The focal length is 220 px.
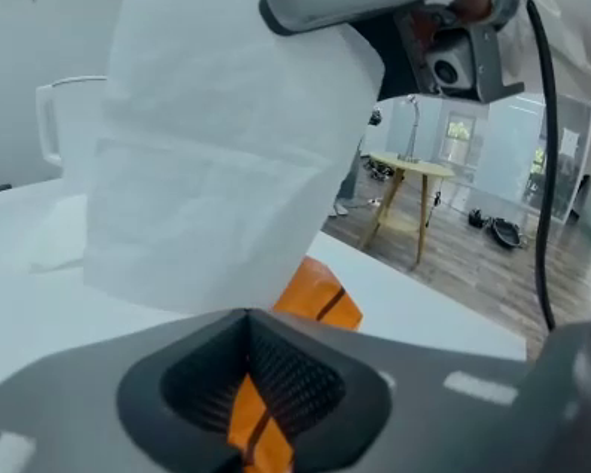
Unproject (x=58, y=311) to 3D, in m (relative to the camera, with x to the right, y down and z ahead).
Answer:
(-0.225, 0.086, 0.145)

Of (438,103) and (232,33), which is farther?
(438,103)

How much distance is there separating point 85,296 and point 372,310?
302 millimetres

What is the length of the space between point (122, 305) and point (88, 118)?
1.194 feet

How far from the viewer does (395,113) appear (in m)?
4.311

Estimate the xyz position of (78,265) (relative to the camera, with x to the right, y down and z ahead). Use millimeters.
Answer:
(-260, 46, 199)

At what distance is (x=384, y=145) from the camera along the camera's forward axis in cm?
475.9

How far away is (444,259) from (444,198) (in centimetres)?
186.0

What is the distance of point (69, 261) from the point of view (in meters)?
0.197

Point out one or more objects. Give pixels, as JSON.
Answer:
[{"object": "orange pack", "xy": [319, 295]}, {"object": "white tissue", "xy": [222, 150]}]

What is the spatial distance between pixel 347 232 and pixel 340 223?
0.145 metres

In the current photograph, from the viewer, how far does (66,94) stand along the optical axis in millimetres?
217

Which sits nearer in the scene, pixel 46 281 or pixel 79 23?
pixel 46 281

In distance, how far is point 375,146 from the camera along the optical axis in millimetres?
4569

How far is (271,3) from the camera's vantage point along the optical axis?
0.065 metres

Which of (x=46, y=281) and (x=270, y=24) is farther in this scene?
(x=46, y=281)

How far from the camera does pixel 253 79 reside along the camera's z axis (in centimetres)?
8.8

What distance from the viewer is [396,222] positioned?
1.544 meters
